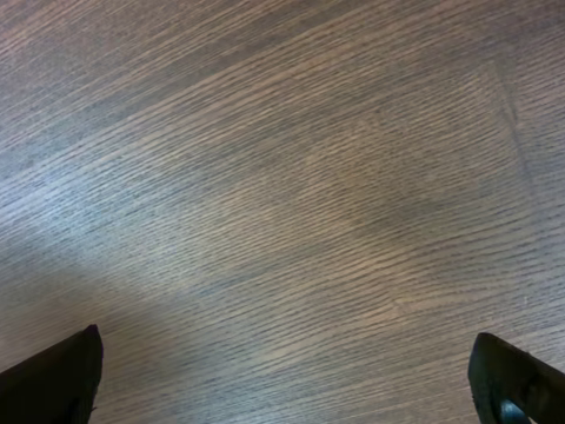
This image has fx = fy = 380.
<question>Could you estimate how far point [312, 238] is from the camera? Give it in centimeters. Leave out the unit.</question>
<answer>18.9</answer>
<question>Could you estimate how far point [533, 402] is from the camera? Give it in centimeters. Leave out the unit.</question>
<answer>7.1</answer>
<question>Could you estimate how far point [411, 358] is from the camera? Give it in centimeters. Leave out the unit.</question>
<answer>19.1</answer>
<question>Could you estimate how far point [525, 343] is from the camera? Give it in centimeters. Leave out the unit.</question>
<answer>18.2</answer>
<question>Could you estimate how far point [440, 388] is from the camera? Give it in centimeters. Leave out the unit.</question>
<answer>19.2</answer>
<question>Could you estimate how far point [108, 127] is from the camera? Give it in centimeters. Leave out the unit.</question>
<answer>19.5</answer>
